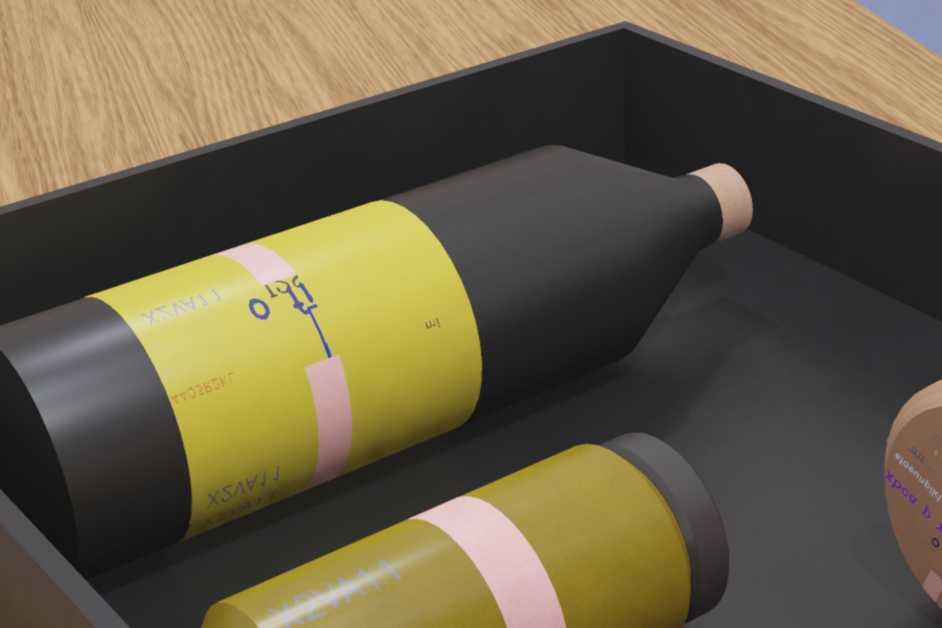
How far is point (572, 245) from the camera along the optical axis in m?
0.676

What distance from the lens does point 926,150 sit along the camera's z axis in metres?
0.738

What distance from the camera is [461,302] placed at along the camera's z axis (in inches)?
25.60

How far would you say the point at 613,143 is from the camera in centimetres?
89.5

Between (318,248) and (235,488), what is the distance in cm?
8.8

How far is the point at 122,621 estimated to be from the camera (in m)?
0.489

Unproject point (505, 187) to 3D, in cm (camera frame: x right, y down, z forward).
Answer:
(1.3, -4.6, 68.3)

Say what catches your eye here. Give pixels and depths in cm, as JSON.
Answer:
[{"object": "jar", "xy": [523, 554], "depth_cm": 52.7}]

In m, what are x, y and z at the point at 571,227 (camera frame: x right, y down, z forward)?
(0.036, -0.031, 0.678)

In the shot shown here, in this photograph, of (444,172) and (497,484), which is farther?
(444,172)

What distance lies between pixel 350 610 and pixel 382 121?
1.135ft

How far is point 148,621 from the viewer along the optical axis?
0.607m

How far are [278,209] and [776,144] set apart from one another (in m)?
0.215

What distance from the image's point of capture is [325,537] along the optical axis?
645 millimetres

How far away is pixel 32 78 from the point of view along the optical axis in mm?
1059

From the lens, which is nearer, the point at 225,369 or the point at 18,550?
the point at 18,550

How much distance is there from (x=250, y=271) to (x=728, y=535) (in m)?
0.184

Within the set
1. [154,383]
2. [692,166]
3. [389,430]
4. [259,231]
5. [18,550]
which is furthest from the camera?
[692,166]
